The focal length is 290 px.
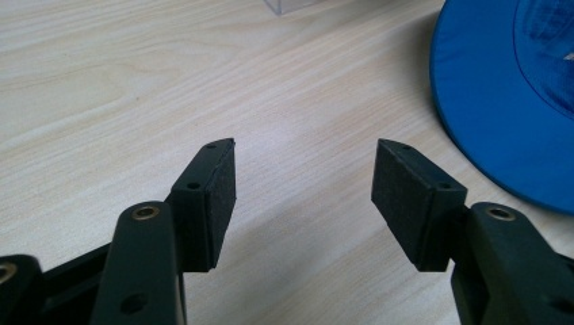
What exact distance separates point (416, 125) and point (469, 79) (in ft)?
0.130

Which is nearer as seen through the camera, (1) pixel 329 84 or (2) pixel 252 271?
(2) pixel 252 271

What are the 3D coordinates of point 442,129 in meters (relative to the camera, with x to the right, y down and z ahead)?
(0.085, -0.018, 0.158)

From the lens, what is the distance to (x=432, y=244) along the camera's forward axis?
74 mm

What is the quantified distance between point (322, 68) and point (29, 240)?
0.160m

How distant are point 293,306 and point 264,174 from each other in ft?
0.186

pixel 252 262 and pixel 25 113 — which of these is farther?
pixel 25 113

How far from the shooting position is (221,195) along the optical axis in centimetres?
8.7

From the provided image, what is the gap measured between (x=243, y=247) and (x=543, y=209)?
0.145 meters

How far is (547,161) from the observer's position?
0.146 meters

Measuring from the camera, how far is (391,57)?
0.182 m

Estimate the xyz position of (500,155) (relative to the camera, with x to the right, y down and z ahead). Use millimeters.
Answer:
(110, -4, 149)

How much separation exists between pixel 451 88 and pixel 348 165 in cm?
7.6

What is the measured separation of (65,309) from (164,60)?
138 mm

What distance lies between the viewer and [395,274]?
0.389 ft

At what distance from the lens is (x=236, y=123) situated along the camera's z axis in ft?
0.485

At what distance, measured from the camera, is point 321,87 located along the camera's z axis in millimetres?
165

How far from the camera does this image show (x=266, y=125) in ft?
0.489

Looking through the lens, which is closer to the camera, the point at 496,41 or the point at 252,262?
the point at 252,262

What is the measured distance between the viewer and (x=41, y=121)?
0.139 m

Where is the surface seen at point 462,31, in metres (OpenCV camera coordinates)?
(0.097, -0.071, 0.159)
